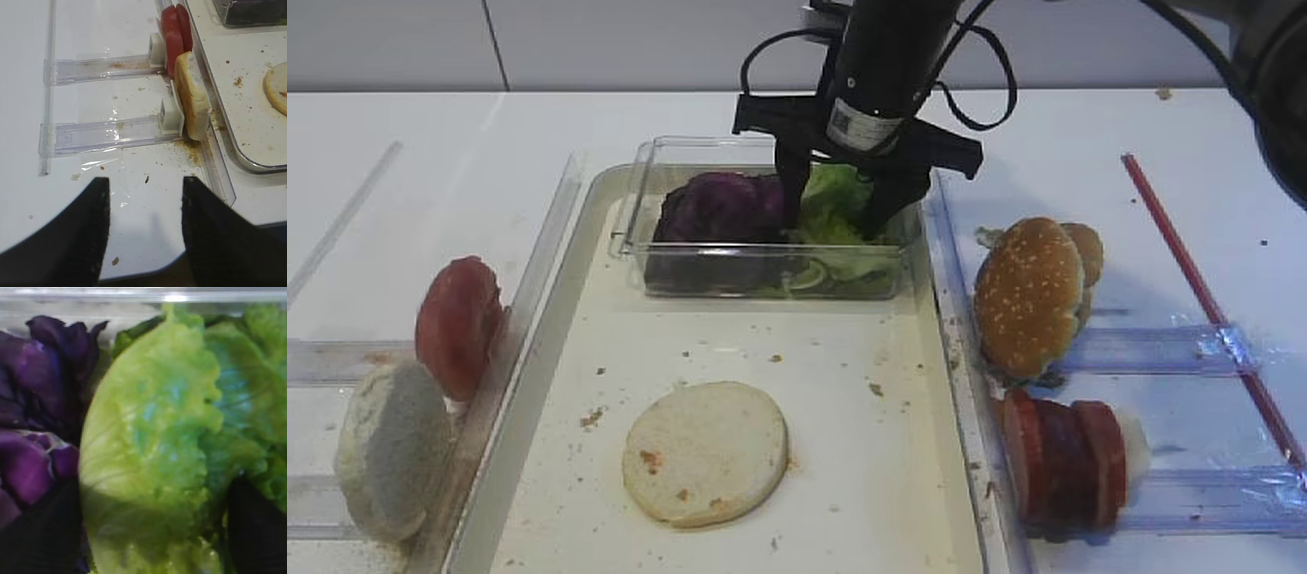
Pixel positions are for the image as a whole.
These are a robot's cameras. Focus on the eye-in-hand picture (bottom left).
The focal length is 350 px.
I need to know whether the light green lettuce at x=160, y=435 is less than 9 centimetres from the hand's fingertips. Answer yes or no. yes
